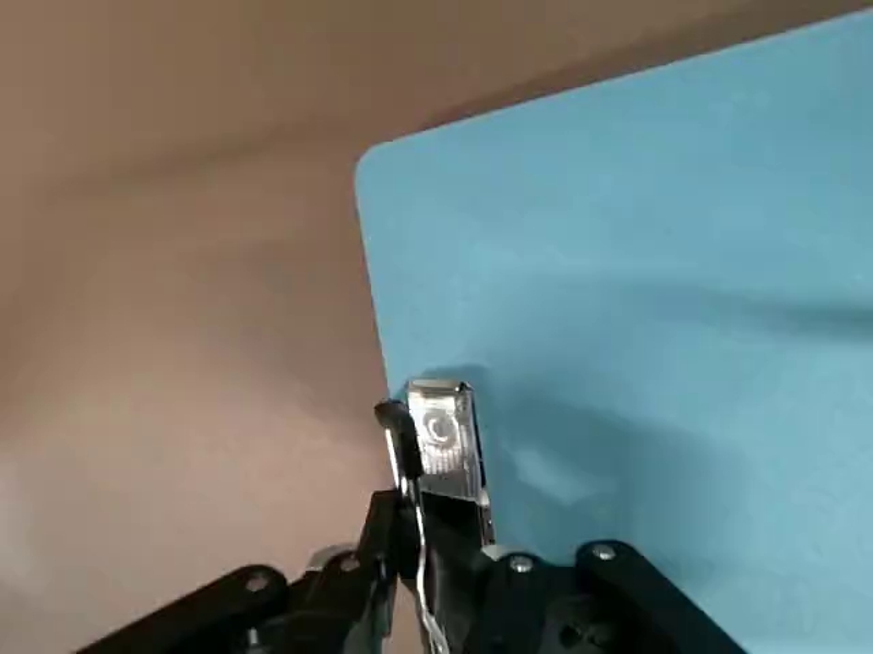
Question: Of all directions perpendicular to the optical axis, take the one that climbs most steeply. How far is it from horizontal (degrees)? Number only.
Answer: 18

